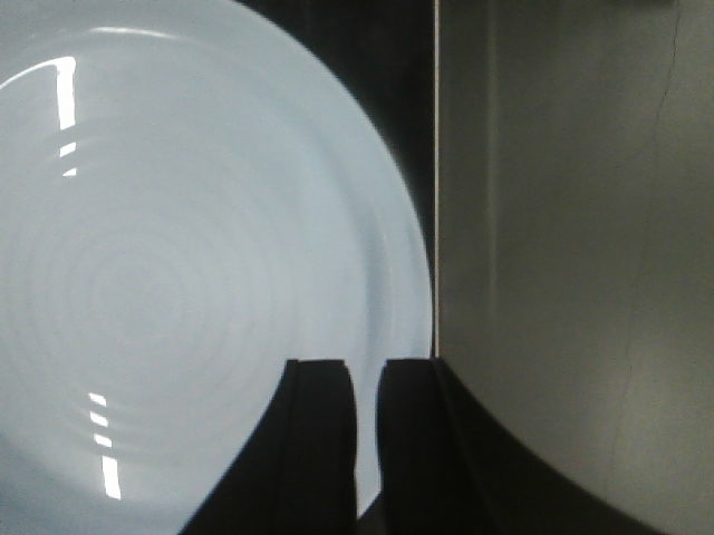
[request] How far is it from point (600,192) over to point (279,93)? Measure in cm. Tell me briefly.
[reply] The straight-line distance between point (600,192) and point (279,93) is 81.1 centimeters.
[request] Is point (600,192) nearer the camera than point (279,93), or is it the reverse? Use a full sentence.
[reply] When point (600,192) and point (279,93) are compared by distance to the camera, the closer is point (279,93).
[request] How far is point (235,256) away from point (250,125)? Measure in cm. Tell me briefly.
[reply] The 3D distance between point (235,256) and point (250,125) comes to 4.2 centimeters.
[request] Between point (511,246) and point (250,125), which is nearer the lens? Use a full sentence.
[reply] In the comparison between point (250,125) and point (511,246), the closer to the camera is point (250,125).
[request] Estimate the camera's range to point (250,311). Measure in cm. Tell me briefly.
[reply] Along the camera's viewing axis, point (250,311) is 18.0 centimeters out.
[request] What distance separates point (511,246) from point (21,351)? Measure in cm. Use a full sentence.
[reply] A string stretched from point (511,246) to point (21,351) would measure 79.0 centimeters.
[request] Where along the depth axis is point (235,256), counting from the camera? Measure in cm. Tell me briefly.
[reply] Measured from the camera, point (235,256) is 17.7 centimeters away.
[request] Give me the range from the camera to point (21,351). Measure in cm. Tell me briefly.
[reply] The depth of point (21,351) is 18.6 centimeters.
